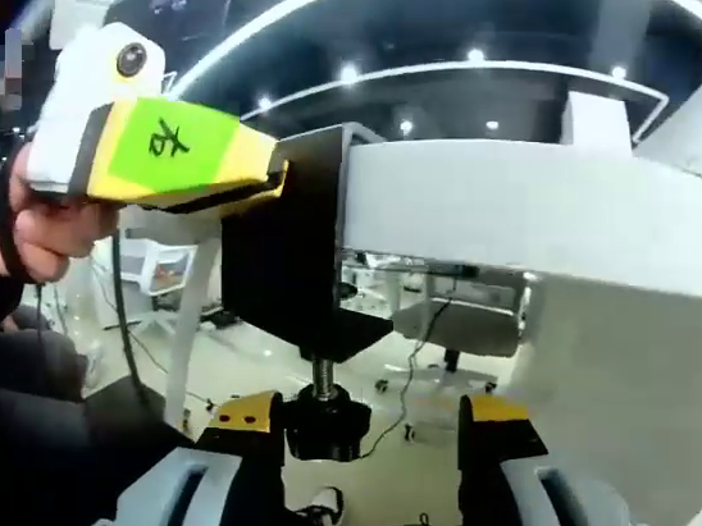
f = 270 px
the camera and the white desk @ (529,201) less than 0.8 in apart? Answer yes or no. Answer: No
Does the black C-shaped clamp fixture @ (279,259) fall at a range of less than 5 in from the camera? Answer yes or no. Answer: Yes
Not the pixel distance, the real one: how far is the black C-shaped clamp fixture @ (279,259) from point (427,485)? Answer: Just about 33.9 in.
